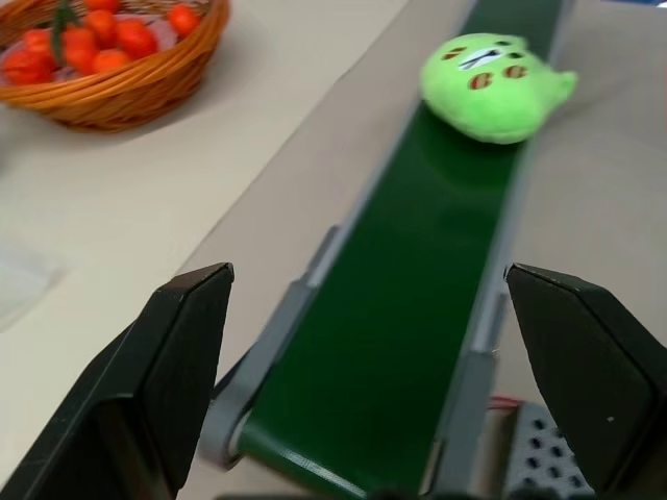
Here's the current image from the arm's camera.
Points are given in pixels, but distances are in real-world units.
dist pixel (181, 461) to pixel (487, 131) = 0.25 m
how much farther pixel (507, 65) is than pixel (181, 461) = 0.18 m
camera-to-pixel (487, 131) distance = 0.26 m
est. distance pixel (507, 65) to pixel (449, 344) = 0.18 m
pixel (479, 373) to pixel (461, 121) straight line = 0.17 m
